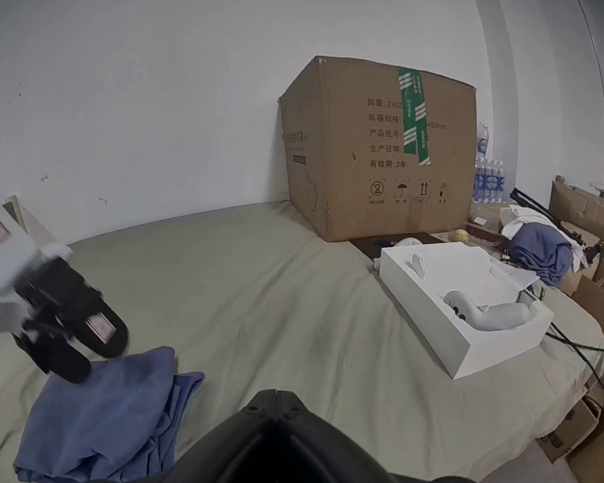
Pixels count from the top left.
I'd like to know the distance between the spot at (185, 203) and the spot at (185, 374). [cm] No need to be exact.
~104 centimetres.

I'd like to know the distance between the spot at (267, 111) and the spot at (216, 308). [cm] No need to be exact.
~100 centimetres.

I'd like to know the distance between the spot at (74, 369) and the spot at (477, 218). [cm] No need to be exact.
~107 centimetres.

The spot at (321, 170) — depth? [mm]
~691 millimetres.

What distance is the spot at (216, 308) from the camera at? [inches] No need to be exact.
~17 inches.

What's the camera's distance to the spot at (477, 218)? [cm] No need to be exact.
~79 centimetres.

